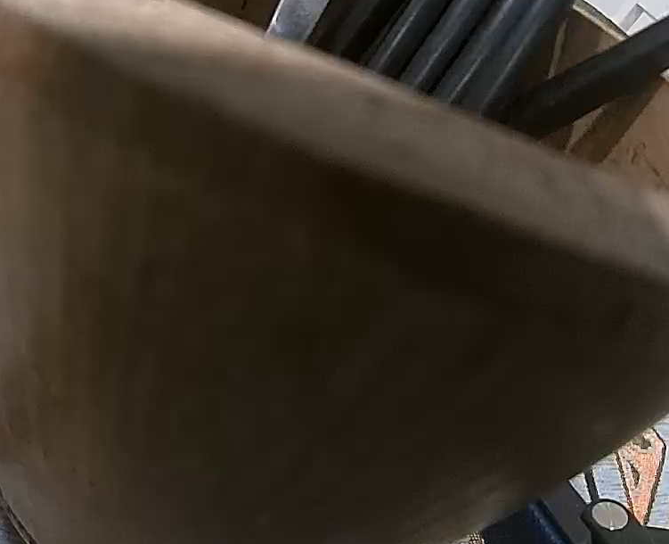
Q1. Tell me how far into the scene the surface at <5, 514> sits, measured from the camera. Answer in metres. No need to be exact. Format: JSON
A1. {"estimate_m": 0.09}

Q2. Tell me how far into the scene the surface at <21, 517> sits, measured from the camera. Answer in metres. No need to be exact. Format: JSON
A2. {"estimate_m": 0.08}

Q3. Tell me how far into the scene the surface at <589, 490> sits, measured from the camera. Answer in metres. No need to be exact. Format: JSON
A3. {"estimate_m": 0.17}

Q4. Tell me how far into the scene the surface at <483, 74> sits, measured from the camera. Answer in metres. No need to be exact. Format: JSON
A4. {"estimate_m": 0.06}

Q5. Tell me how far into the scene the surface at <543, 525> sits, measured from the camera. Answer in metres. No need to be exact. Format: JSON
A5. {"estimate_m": 0.07}

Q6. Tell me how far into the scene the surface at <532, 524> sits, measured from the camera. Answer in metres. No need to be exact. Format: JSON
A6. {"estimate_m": 0.08}

